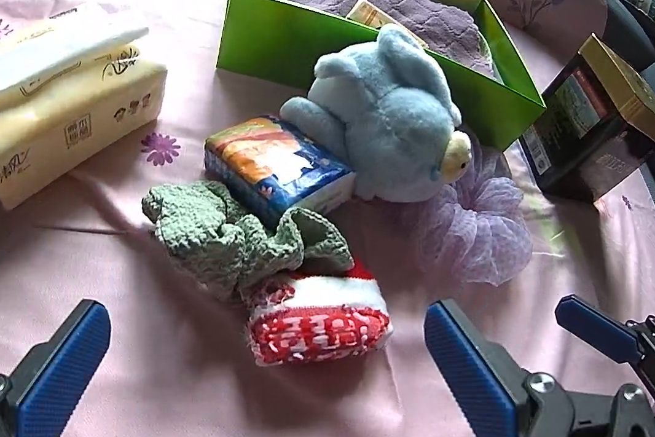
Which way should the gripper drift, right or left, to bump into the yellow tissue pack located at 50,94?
Left.
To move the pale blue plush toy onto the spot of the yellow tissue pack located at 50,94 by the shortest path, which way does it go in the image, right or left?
Left.
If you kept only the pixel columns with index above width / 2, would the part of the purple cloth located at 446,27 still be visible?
Yes.
